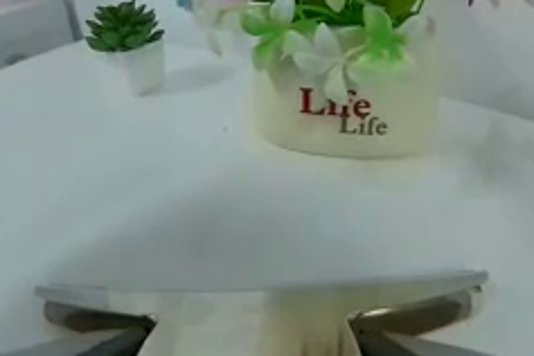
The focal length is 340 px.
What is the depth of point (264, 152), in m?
0.22
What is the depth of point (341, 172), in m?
0.20
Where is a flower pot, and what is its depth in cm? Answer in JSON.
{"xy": [390, 111], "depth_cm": 18.1}
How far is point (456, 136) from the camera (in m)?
0.22
